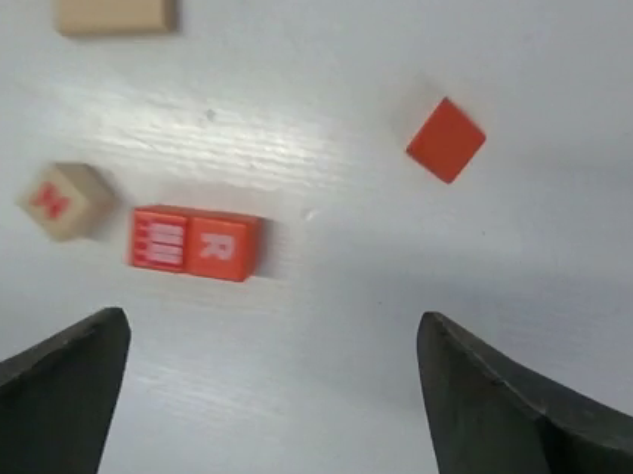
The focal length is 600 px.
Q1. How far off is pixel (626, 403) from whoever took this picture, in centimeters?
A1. Around 29.6cm

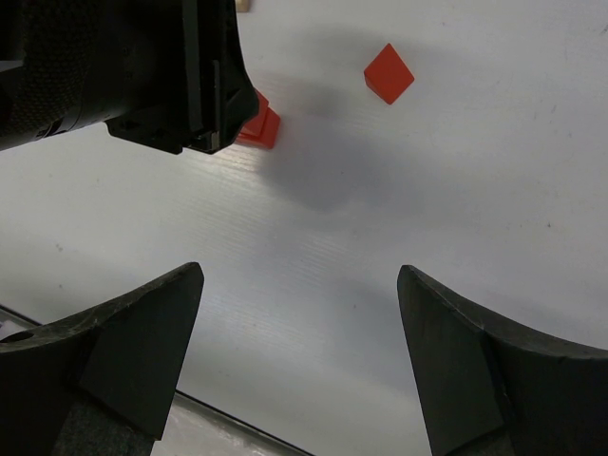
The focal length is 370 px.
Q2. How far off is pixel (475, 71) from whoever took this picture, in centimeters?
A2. Around 29.6cm

